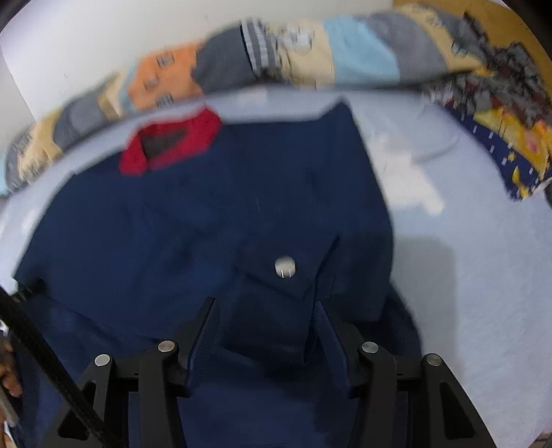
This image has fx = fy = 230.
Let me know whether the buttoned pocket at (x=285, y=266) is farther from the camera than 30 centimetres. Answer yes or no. No.
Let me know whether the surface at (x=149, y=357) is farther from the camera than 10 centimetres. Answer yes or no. No.
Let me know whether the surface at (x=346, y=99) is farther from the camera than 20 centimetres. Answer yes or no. Yes.
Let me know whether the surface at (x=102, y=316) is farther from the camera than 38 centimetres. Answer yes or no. No.
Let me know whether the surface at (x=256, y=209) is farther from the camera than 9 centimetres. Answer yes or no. Yes.
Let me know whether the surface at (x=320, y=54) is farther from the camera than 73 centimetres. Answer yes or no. No.
